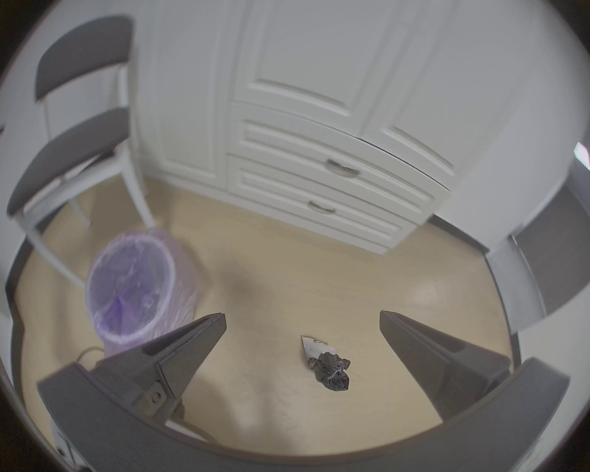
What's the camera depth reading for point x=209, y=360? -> 37.8 centimeters
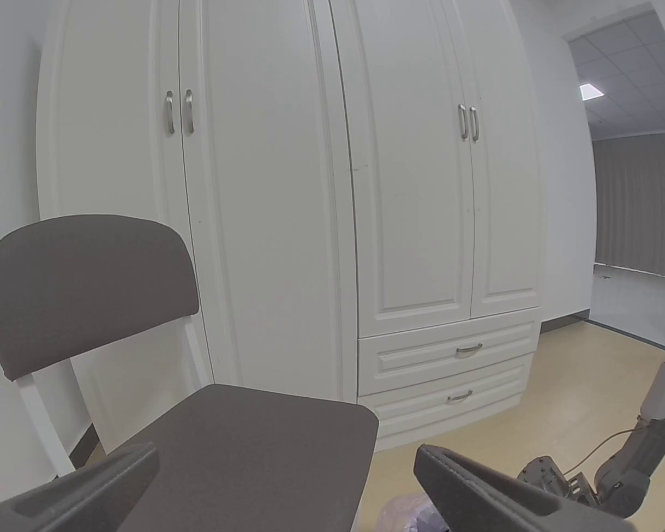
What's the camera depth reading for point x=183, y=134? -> 57.4 centimeters
